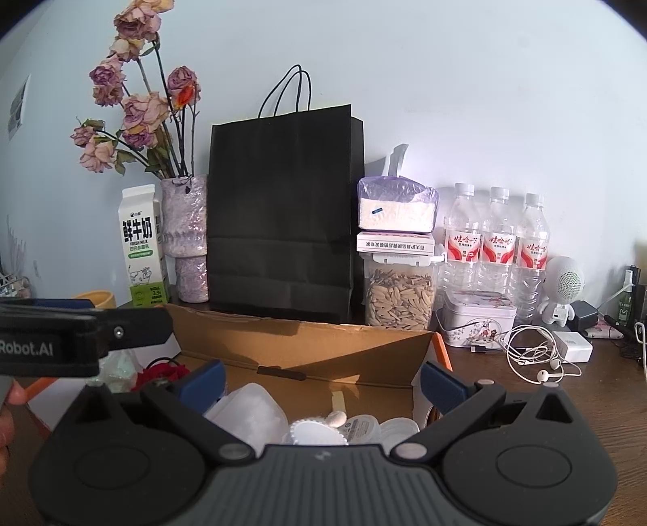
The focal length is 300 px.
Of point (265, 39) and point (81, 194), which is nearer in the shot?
point (265, 39)

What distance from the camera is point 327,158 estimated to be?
38.8cm

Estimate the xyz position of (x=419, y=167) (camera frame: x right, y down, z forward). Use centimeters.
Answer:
(15.8, -20.6, 45.1)

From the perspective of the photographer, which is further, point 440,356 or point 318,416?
point 318,416

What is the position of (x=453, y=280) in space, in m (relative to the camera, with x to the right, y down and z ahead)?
(0.204, -0.018, 0.445)

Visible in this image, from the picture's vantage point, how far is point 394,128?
0.44 m

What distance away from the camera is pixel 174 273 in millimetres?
563

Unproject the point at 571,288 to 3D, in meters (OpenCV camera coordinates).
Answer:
(0.407, -0.005, 0.373)

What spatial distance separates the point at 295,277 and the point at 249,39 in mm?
504

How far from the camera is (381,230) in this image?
37.7cm

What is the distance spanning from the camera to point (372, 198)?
0.36m

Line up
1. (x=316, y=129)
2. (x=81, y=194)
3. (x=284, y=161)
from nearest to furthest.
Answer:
1. (x=316, y=129)
2. (x=284, y=161)
3. (x=81, y=194)

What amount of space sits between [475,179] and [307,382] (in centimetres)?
40.8

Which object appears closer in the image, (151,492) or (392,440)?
(151,492)

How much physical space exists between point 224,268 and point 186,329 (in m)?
0.17

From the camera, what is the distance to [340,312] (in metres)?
0.45

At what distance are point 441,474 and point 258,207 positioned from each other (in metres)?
0.45

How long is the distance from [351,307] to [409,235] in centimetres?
14.4

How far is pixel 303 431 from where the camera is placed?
16.3 cm

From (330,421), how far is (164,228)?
464 millimetres

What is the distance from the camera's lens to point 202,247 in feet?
1.65

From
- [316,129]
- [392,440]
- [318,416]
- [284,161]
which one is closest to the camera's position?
[392,440]

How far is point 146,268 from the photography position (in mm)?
490
